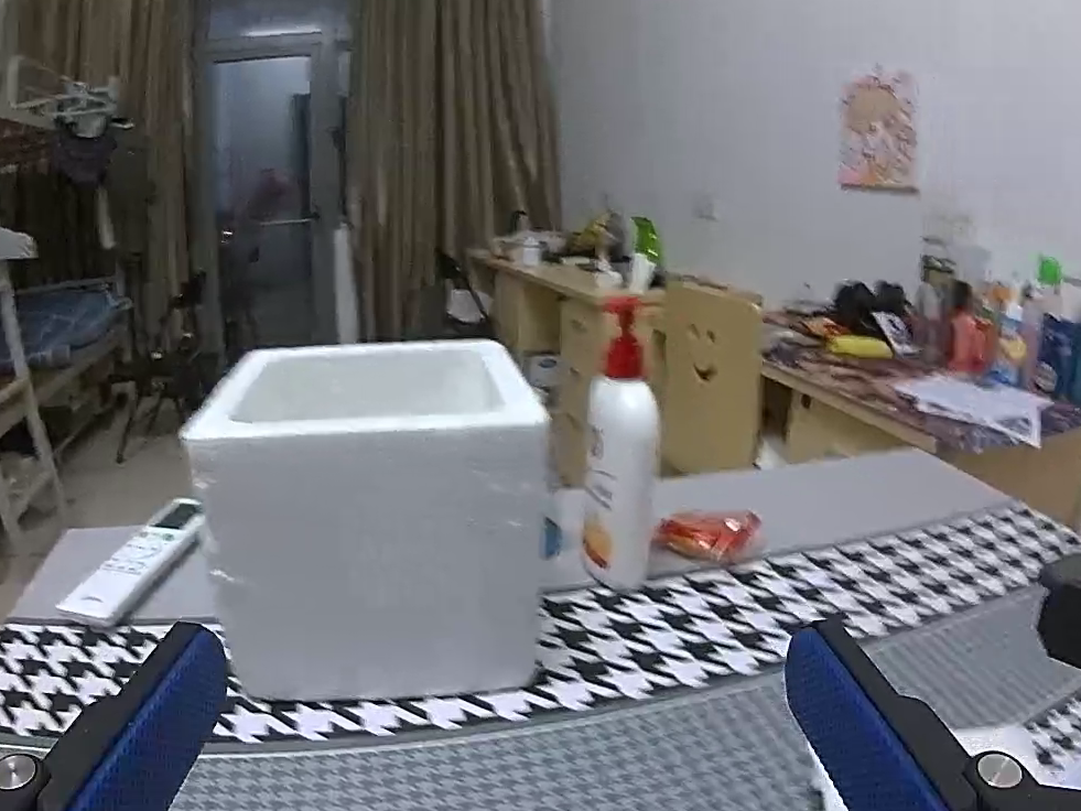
Camera depth of the white foam box seen at x=374, y=485 relative to the small red packet: closer.
To reach the horizontal middle of the picture, the white remote must slide right.
From the camera's view, relative to the small red packet, the white remote is on the left.
Horizontal move in the image needed to bring the white foam box seen at x=374, y=485 to the small red packet: right.
